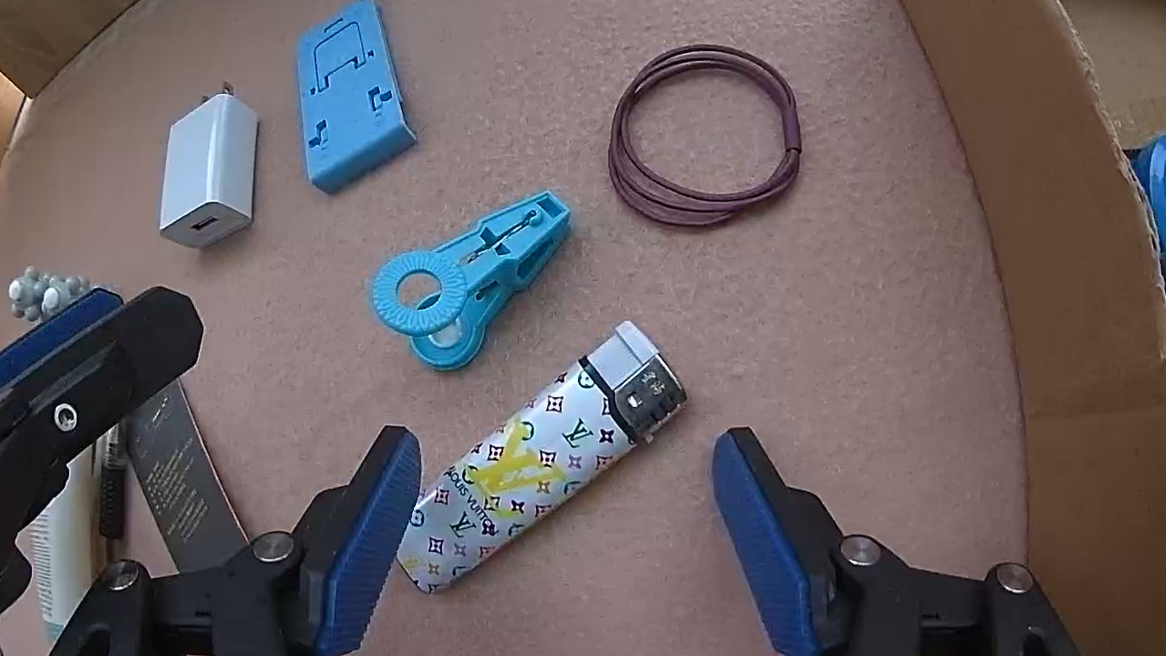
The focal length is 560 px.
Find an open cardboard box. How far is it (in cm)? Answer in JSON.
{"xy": [1016, 96], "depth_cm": 8.3}
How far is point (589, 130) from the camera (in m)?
0.148
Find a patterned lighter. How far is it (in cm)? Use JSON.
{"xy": [542, 456], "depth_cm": 12.0}
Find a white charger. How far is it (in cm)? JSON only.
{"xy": [210, 171], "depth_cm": 15.9}
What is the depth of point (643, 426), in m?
0.118
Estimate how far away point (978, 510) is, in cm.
9.9
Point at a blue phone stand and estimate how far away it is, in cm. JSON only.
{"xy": [353, 96], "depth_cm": 16.7}
